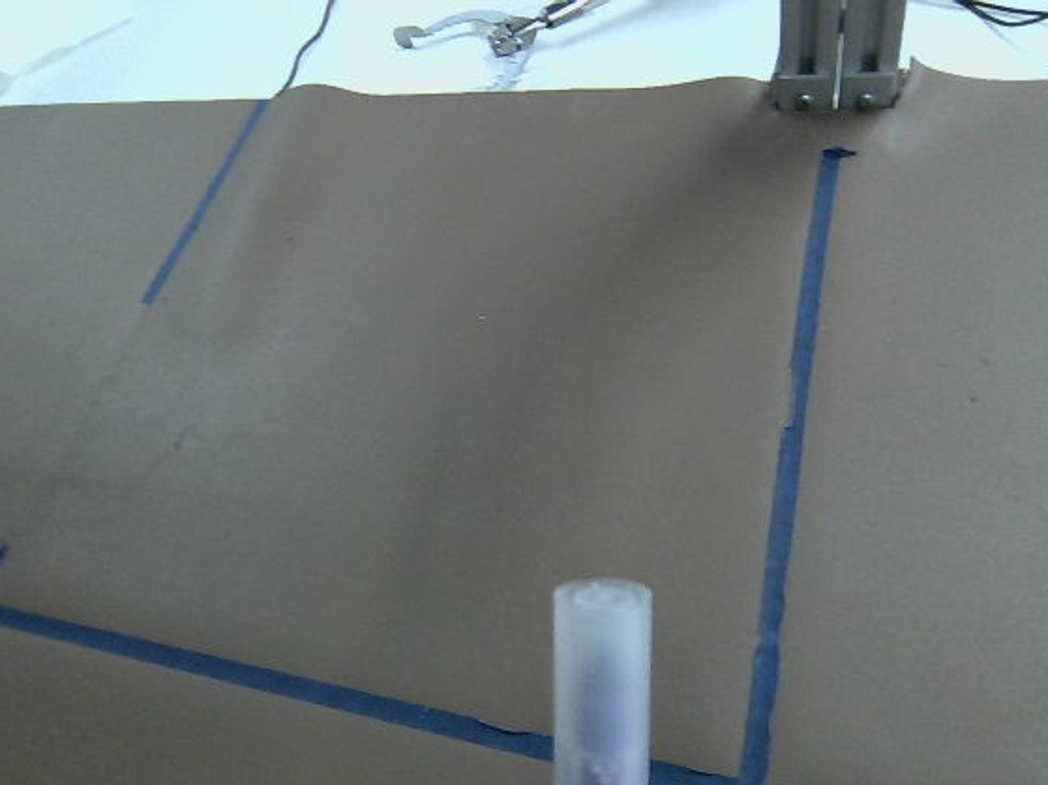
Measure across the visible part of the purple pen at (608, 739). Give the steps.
Real span ~ 1.4 cm
Edges: (555, 739), (647, 739)
Span in pixels = 647 - 555 = 92 px
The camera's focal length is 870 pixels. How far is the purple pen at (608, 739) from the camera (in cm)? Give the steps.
Distance from the camera = focal length * real span / span in pixels = 870 * 1.4 / 92 = 13.2 cm
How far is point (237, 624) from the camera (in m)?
0.411
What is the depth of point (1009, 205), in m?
0.432
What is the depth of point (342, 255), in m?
0.530
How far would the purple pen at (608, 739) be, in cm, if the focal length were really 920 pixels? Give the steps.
Distance from the camera = focal length * real span / span in pixels = 920 * 1.4 / 92 = 14.0 cm
